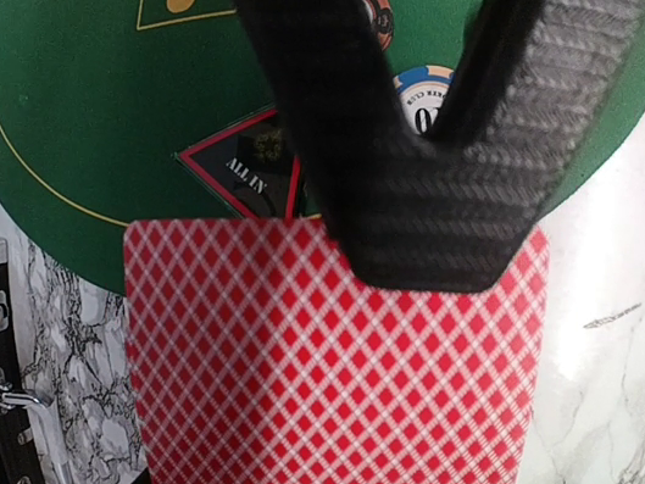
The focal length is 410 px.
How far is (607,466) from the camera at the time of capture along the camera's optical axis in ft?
0.476

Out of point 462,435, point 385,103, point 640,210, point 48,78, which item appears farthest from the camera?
point 48,78

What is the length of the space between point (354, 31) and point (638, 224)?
163 millimetres

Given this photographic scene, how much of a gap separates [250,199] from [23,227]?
15.9 centimetres

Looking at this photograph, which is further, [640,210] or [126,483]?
[126,483]

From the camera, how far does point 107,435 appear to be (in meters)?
0.210

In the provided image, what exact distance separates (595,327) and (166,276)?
0.533 feet

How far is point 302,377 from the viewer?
0.057m

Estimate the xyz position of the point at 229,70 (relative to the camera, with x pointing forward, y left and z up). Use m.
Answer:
(0.162, 0.039, 0.073)

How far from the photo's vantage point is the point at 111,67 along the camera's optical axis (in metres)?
0.175

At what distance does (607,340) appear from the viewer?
0.141 metres

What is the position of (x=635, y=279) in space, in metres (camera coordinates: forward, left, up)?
(0.136, -0.129, -0.015)

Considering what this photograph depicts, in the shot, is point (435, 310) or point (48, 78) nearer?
point (435, 310)

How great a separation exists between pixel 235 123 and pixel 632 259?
0.563 feet

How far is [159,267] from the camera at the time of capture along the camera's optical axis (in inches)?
2.34

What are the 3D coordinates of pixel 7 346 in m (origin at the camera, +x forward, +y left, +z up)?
(0.213, 0.210, -0.069)

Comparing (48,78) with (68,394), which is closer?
(48,78)

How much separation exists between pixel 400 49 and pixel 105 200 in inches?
6.02

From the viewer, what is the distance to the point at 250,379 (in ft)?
0.192

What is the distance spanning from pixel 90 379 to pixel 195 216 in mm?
125

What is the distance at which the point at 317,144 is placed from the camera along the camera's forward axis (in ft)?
0.114

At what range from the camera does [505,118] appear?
3.1 centimetres

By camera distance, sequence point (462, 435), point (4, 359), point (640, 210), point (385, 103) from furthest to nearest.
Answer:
point (4, 359) > point (640, 210) > point (462, 435) > point (385, 103)
